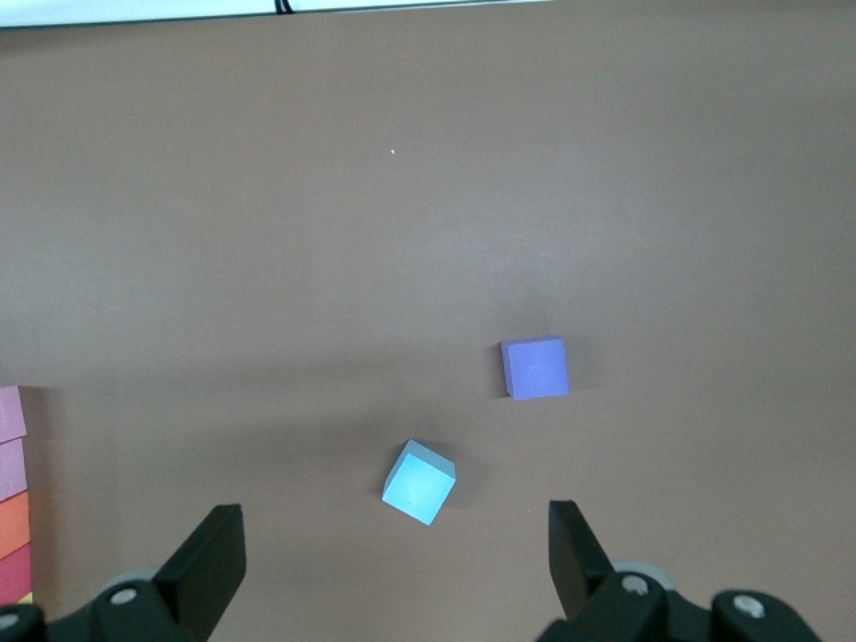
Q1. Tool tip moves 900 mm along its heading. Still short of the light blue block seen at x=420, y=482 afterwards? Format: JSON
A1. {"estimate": false}

